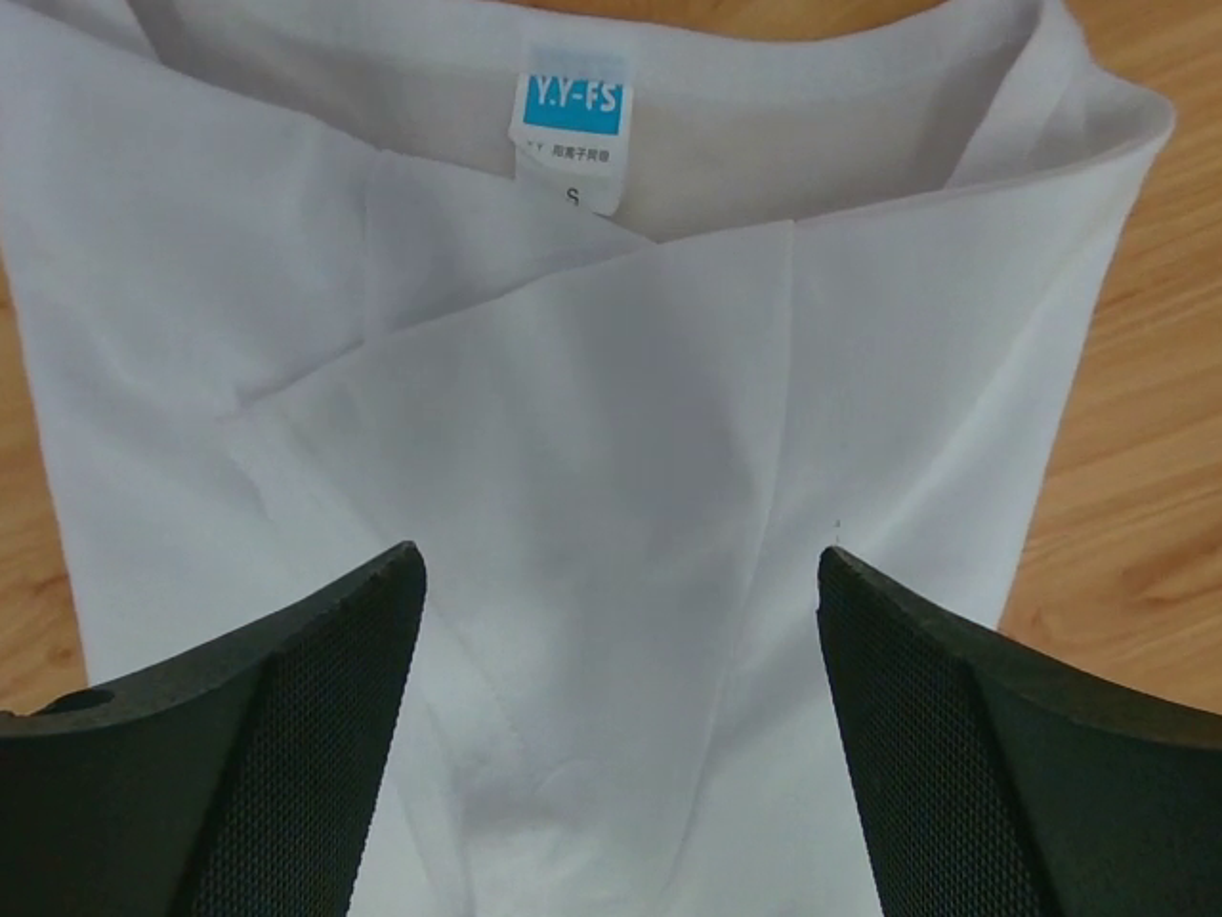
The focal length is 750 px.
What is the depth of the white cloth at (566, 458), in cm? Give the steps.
Actual size ~ 25.3 cm
Edges: (46, 458), (1045, 458)
Size in the image = 1045 - 46 = 999 px
Distance = focal length * actual size / size in the image = 750 * 25.3 / 999 = 19.0 cm
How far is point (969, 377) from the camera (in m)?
0.182
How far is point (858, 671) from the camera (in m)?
0.120
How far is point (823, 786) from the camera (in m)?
0.220
